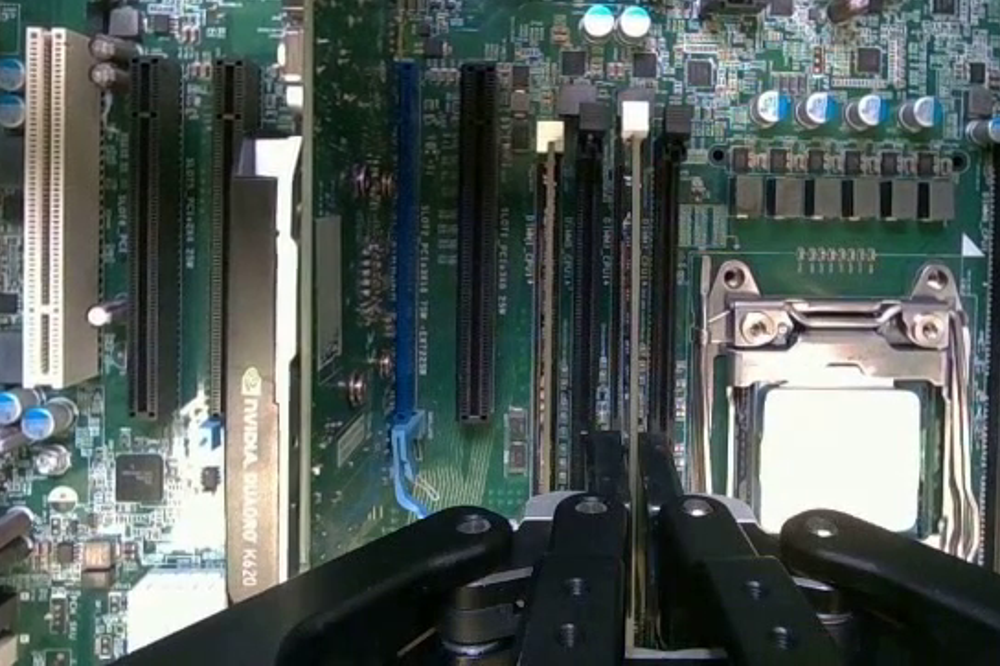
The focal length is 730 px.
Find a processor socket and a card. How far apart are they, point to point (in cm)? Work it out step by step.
Processor socket: pixel (840, 400), depth ≈ 18.8 cm
Card: pixel (258, 390), depth ≈ 11.9 cm
Offset across the image ≈ 12.3 cm
Depth offset = 18.8 - 11.9 = 6.9 cm
Distance = √(offset across the image² + depth offset²) = √(12.3² + 6.9²) = 14.1 cm
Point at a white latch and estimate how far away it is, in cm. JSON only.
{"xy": [635, 118], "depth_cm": 17.2}
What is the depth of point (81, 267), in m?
0.176
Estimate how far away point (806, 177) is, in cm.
19.3
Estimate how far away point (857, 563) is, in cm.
9.3
